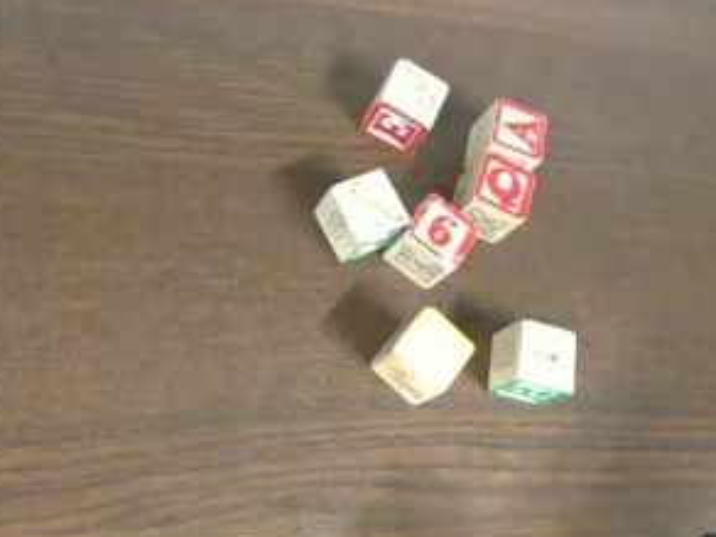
What depth would a depth sensor at the camera report for the spot at pixel column 513, row 356?
Answer:
388 mm.
Give me the range from the camera to the spot at pixel column 241, row 378.
Answer:
361 mm.
How far is the spot at pixel column 513, row 356 away from the spot at pixel column 508, row 126?
Answer:
125 mm.
Guess how far the spot at pixel column 305, row 334 is from the lens.
Answer:
381 mm.
quick check: the spot at pixel column 638, row 359 or the spot at pixel column 217, row 258 closer to cam?
Answer:
The spot at pixel column 217, row 258.
From where this photo was taken, how far away is the spot at pixel column 386, row 155?
Answer:
434 mm.
